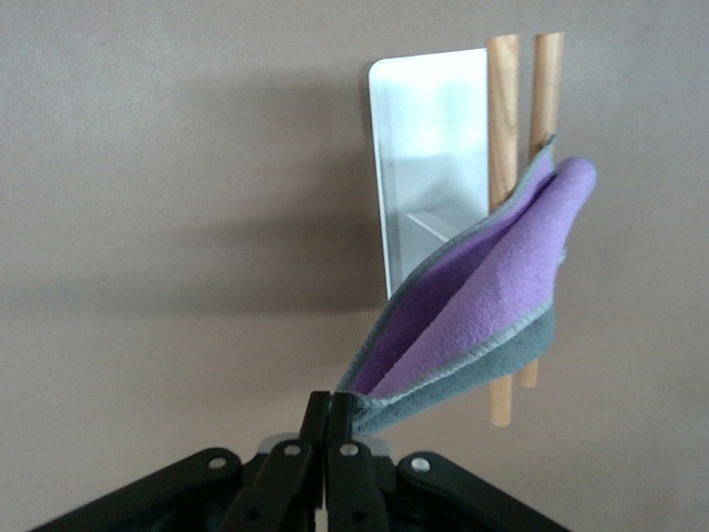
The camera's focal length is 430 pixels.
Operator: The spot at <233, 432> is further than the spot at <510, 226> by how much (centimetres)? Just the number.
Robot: 19.9
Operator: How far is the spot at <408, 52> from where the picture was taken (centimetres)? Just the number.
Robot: 31.7
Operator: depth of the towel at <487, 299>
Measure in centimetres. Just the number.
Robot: 16.3
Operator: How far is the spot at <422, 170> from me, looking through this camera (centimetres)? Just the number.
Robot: 35.0
